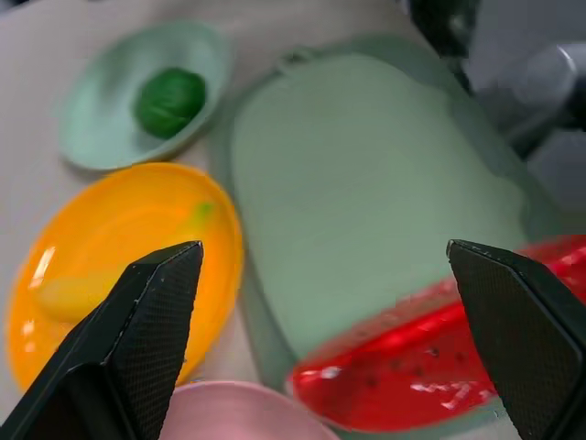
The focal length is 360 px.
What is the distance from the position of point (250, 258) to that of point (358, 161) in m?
0.106

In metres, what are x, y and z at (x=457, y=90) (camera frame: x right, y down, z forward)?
(0.126, -0.101, 0.275)

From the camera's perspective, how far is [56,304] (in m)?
0.259

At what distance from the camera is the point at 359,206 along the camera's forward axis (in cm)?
25.1

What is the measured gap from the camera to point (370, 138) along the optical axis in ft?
0.899

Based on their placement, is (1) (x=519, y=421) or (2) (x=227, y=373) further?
(2) (x=227, y=373)

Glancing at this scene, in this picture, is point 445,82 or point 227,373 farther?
point 445,82

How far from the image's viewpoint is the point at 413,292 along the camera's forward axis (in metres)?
0.215

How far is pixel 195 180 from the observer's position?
28.8 cm

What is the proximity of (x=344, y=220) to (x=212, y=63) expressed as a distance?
221 mm

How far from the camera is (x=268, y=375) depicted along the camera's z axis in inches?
8.52

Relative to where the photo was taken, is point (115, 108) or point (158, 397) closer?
point (158, 397)

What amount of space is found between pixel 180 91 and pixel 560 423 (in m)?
0.324

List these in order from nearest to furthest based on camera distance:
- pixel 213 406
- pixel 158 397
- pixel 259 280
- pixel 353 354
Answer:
pixel 158 397 < pixel 353 354 < pixel 213 406 < pixel 259 280

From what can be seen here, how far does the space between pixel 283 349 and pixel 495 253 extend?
16.4 centimetres

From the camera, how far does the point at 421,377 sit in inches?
5.84

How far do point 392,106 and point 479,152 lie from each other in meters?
0.075

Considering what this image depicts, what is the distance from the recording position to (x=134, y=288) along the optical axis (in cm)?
6.9

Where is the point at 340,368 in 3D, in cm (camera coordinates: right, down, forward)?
(1.8, 5.7, 14.0)

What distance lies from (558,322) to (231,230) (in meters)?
0.218

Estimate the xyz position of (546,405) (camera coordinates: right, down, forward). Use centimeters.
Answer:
(4.6, 3.3, 6.4)

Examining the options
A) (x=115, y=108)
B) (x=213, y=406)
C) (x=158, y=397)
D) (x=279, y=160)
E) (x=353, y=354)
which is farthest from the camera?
(x=115, y=108)

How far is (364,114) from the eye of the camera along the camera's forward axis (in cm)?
28.6
